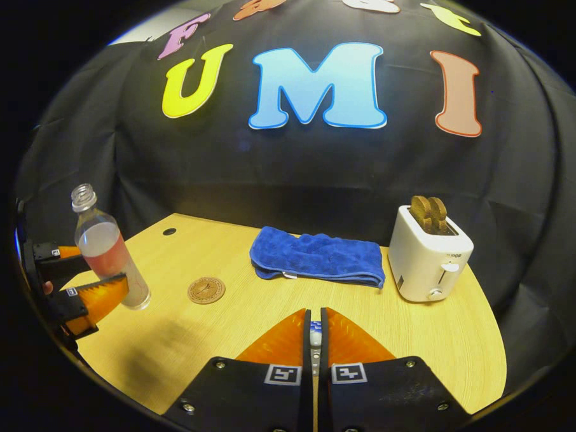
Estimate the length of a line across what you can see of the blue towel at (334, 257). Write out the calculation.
Actual size ≈ 33.0 cm
Endpoints: (250, 251), (381, 261)
Size in pixels = √((381 - 250)² + (261 - 251)²) = 131 px
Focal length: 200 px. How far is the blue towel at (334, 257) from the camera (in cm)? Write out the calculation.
Depth = focal length × actual size / size in pixels = 200 × 33.0 / 131 = 50.4 cm
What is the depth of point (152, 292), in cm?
35.2
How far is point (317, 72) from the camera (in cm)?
38.4
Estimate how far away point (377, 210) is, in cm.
54.1
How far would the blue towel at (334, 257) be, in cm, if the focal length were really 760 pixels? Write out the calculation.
Depth = focal length × actual size / size in pixels = 760 × 33.0 / 131 = 191.5 cm
